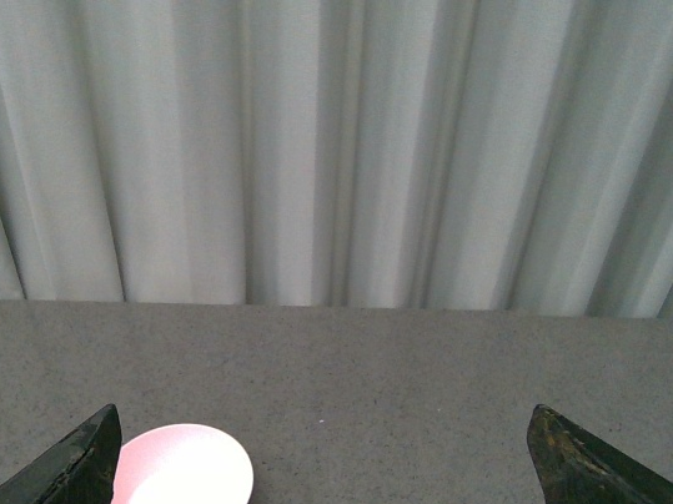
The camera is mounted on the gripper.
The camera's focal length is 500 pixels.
### Figure out the three-component gripper-frame offset to the bowl near <180, 494>.
left: 90 mm, down: 288 mm and forward: 214 mm

